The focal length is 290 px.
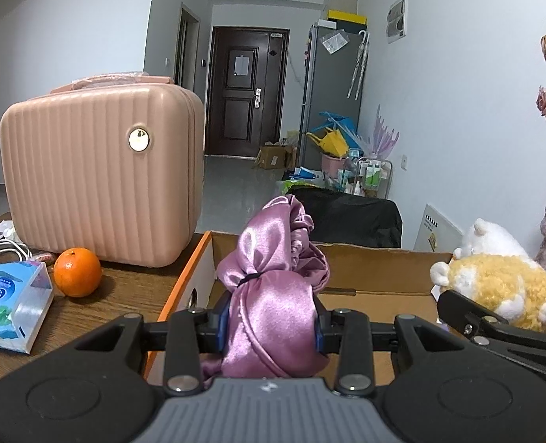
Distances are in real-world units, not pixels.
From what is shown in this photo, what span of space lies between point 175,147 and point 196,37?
3.88 metres

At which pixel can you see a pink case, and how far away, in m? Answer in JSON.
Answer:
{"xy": [99, 175], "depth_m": 0.302}

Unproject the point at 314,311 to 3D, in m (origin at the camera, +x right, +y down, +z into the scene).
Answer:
(0.016, 0.035, 0.109)

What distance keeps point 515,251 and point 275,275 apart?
182mm

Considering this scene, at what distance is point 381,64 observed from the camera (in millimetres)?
2059

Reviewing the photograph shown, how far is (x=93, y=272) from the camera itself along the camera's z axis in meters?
0.29

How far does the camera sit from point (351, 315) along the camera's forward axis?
0.10 metres

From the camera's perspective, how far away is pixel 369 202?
109.7 centimetres

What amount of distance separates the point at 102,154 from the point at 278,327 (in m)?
0.30

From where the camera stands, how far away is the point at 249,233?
15.2 centimetres

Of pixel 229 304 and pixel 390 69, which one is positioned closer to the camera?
pixel 229 304

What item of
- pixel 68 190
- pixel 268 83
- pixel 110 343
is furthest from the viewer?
pixel 268 83

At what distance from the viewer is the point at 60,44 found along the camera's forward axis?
191.0 centimetres

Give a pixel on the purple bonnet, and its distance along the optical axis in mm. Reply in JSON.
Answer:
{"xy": [272, 277], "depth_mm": 125}

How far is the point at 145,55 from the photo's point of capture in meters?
2.08

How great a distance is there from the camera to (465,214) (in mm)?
1025

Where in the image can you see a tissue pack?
[0,301]

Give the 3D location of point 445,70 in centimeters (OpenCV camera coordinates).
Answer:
(85.3, -74.8, 113.2)

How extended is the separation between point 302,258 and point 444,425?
0.414 feet

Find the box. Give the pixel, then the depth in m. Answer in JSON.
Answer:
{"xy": [375, 261], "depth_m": 0.348}

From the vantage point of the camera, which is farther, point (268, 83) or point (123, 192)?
point (268, 83)
